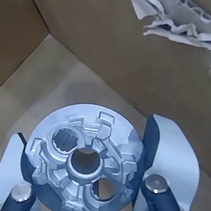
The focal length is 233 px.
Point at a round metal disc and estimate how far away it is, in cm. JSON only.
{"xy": [85, 177], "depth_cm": 10.2}
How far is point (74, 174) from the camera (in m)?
0.104
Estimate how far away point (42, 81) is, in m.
0.236
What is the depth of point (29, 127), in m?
0.232
